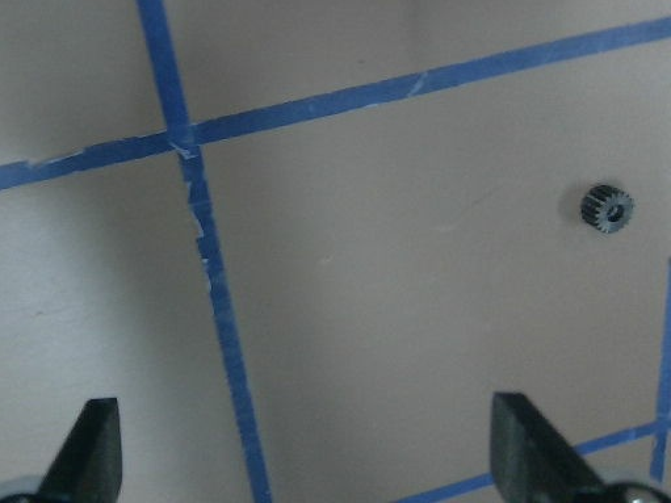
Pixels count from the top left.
To center the small dark bearing gear at (x=606, y=206) on the tool axis, the gripper moves 15.8 cm to the right and 3.4 cm up.
Along where the gripper points, the separation between its tips and the small dark bearing gear at (x=606, y=206) is 14.2 cm.
